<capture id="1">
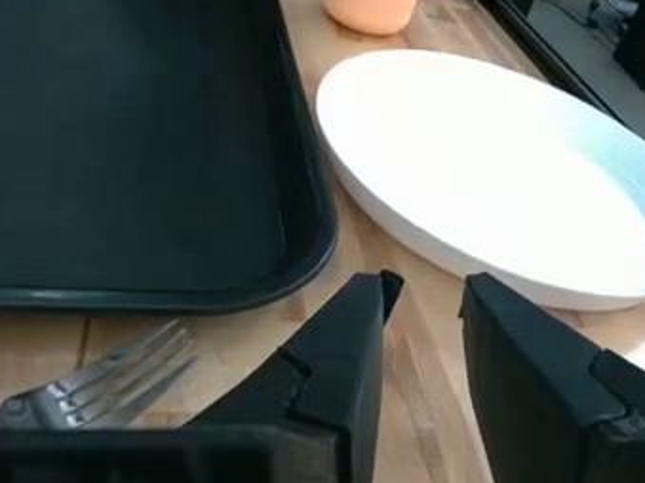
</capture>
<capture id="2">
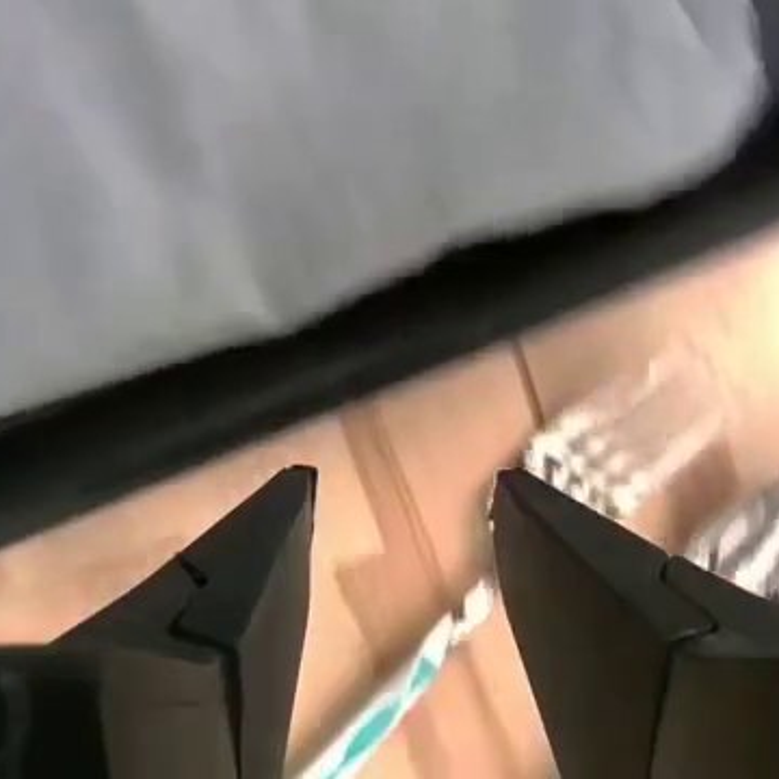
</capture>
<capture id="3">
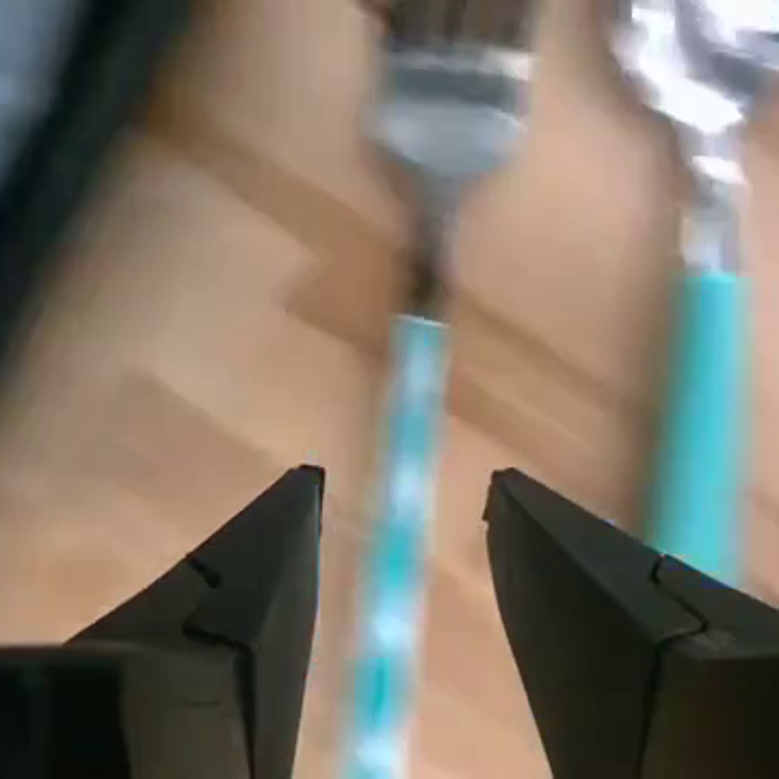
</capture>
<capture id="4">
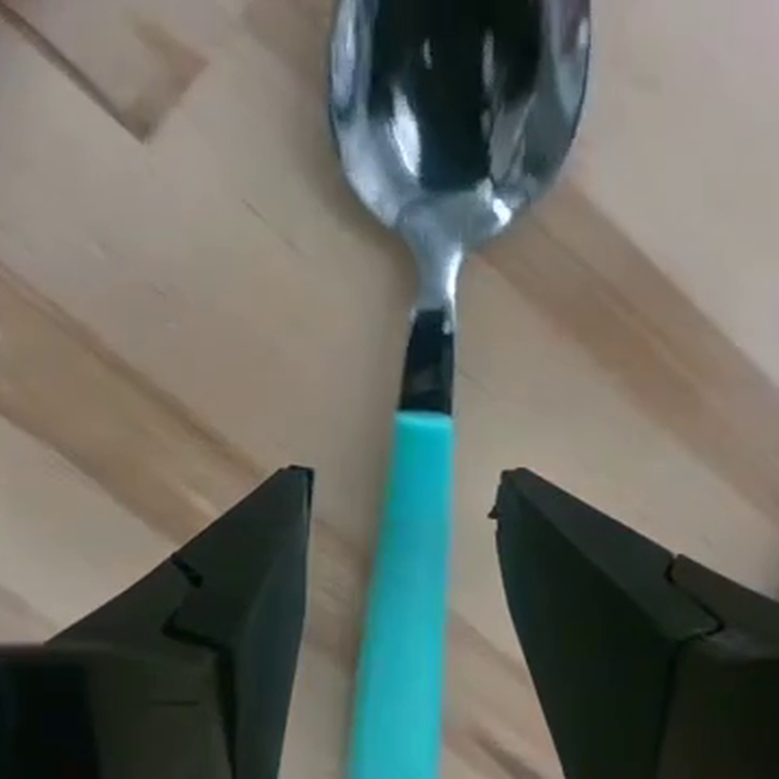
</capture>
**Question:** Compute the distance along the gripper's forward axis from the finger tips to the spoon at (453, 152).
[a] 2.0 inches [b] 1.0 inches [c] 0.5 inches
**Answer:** [b]

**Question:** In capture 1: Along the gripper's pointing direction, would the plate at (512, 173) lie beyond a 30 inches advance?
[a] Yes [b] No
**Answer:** [b]

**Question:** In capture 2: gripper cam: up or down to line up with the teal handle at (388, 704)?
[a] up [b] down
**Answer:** [b]

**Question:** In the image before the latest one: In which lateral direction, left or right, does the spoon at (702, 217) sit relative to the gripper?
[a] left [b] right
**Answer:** [b]

